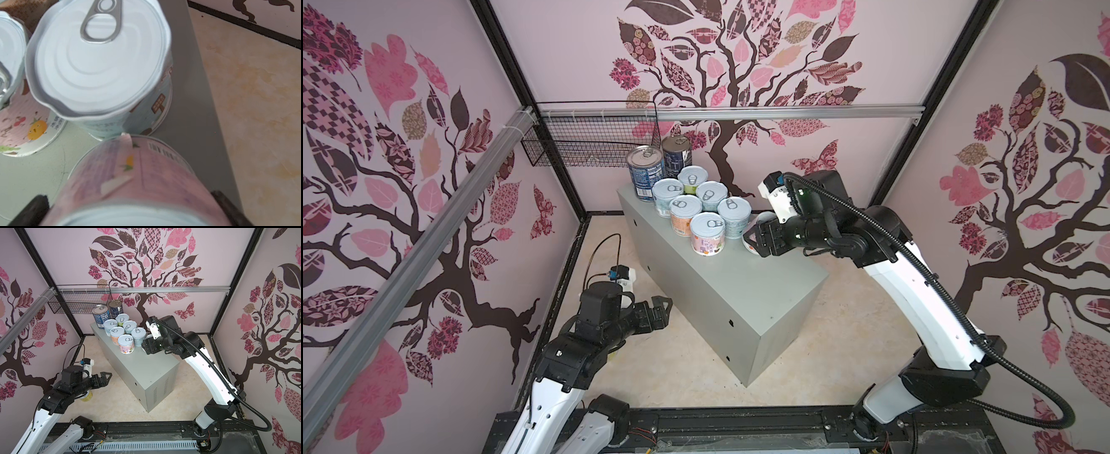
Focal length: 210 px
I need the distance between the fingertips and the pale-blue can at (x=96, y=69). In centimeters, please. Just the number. 5.9
